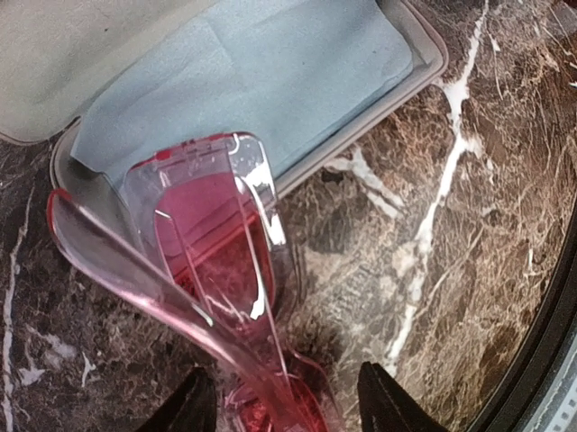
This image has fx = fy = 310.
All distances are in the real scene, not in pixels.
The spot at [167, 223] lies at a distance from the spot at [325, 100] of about 7.3 cm.
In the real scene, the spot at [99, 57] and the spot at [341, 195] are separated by 10.0 cm, point to point.
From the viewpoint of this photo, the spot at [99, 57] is 8.0 cm away.
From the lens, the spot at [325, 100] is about 11.3 cm away.
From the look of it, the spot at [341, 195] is 11.6 cm from the camera.
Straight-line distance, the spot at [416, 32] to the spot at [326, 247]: 10.5 cm.
